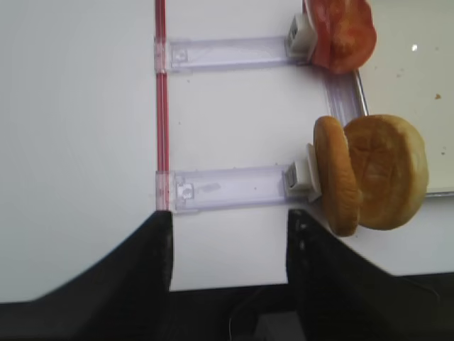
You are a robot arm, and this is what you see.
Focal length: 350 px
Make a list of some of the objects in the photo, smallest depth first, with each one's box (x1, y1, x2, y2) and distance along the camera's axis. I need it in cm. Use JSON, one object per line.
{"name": "clear plastic rail", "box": [156, 166, 305, 213], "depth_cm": 30.7}
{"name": "red tomato slice", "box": [310, 0, 377, 74], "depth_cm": 31.4}
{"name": "white plastic block", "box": [286, 13, 317, 61], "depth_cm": 32.2}
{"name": "red strip", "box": [155, 0, 170, 210], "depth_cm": 33.8}
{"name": "beige tray", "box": [360, 0, 454, 193], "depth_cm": 34.8}
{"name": "clear plastic rail", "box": [155, 37, 306, 73], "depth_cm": 35.2}

